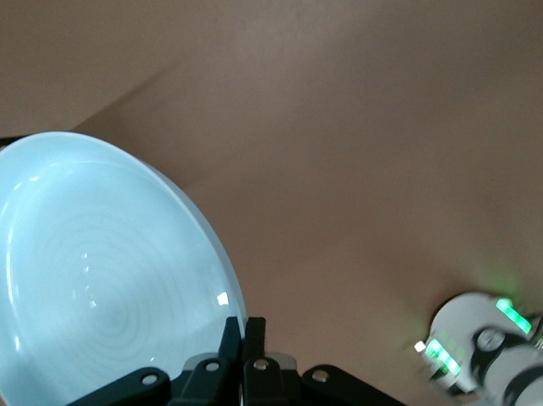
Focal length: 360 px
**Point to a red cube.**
not visible

**Could you estimate how far point [71, 103] is from the camera? A rough figure will do. Don't use digits.**
five hundred fifty-two millimetres

**depth from camera for point [302, 190]
A rough figure will do. Don't use digits.**
six hundred twenty millimetres

**Locate the pale blue plate with one point.**
[92, 278]

